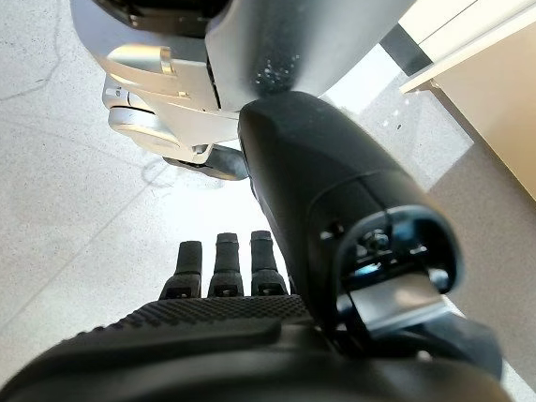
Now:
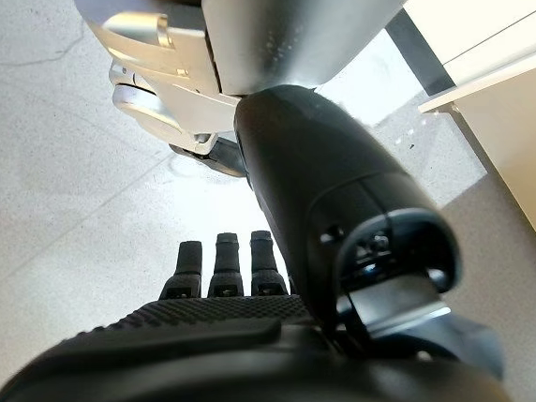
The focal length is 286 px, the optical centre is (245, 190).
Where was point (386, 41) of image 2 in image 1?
hidden
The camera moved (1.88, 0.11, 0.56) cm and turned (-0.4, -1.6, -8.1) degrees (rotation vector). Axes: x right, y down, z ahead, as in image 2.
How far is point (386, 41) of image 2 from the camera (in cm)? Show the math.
Same point in image 1: hidden, so can't triangulate
Depth ≈ 79.9 cm
